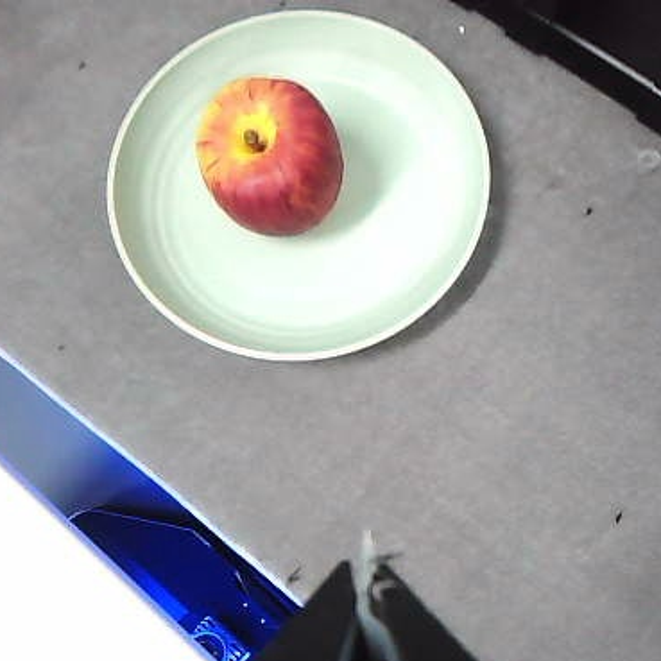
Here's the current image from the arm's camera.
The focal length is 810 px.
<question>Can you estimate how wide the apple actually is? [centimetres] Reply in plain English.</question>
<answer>My estimate is 6.8 cm.</answer>
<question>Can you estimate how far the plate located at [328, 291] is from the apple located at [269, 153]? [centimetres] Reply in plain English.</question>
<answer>It comes to 7.9 cm.</answer>
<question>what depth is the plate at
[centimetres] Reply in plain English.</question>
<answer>About 42.5 cm.</answer>
